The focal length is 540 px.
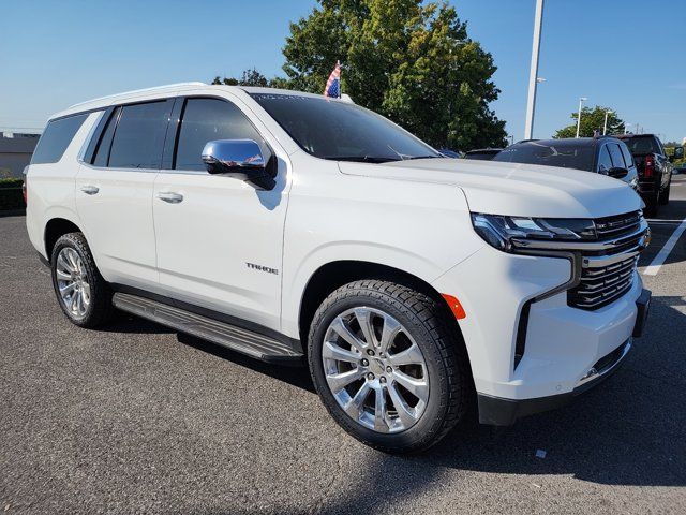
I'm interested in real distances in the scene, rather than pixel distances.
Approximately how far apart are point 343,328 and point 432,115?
102 ft

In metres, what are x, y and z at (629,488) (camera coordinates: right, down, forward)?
(1.26, 1.02, 2.35)

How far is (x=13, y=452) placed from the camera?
2.61 meters

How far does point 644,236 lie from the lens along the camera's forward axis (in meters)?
2.78

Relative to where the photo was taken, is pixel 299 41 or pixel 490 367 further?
pixel 299 41

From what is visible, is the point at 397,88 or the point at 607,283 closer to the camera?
the point at 607,283

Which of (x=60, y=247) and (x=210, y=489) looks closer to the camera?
(x=210, y=489)

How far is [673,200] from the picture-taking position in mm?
16609

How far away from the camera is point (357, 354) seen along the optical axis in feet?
8.60

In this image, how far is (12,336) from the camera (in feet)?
14.1

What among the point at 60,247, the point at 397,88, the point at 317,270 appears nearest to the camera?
the point at 317,270

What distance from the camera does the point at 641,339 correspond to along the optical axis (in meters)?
4.10

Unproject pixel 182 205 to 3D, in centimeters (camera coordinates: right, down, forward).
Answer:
(-98, -32, 328)

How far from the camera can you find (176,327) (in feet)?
11.2

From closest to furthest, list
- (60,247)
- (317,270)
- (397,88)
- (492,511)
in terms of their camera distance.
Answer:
(492,511)
(317,270)
(60,247)
(397,88)

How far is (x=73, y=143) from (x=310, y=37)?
3075 centimetres

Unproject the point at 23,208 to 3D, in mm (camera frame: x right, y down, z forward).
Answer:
(-9948, -1516, 16641)

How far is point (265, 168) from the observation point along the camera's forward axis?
2.86m

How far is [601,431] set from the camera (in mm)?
2824

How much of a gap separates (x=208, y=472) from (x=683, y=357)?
10.8 ft

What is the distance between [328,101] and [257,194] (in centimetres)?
122

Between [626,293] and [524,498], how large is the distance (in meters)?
1.13

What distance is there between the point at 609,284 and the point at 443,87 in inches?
1225
